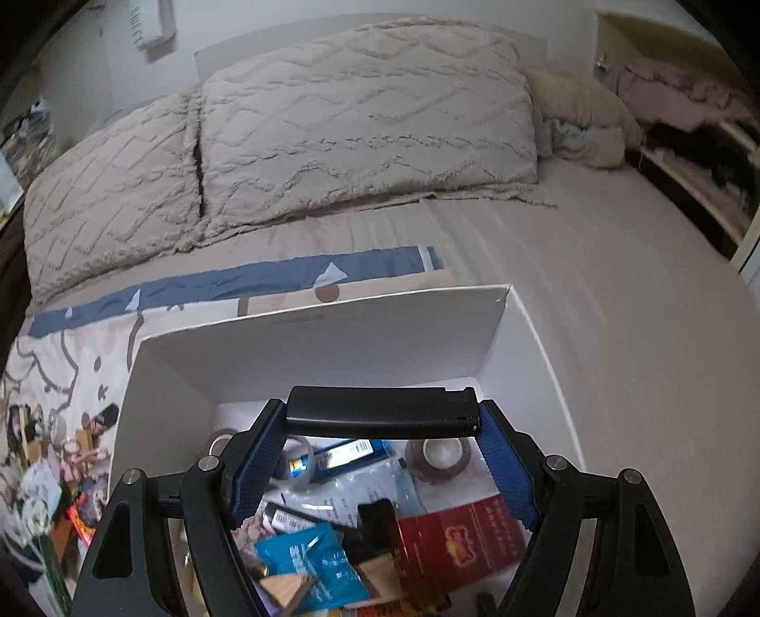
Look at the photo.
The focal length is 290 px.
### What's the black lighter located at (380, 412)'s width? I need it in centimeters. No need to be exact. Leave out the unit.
2

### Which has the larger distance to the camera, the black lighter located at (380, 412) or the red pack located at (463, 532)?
red pack

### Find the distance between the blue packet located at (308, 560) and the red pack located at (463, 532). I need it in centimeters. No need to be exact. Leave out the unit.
10

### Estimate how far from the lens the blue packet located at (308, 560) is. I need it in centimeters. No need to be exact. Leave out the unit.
14

